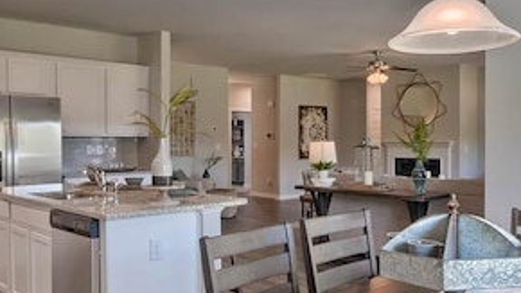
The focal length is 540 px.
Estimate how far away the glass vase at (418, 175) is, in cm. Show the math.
Edges: (419, 159), (419, 195)
Real span ≈ 25.5 cm
Span in the image = 195 − 159 = 36 px
Depth = focal length × real span ÷ span in the image = 540 × 25.5 ÷ 36 = 382.5 cm
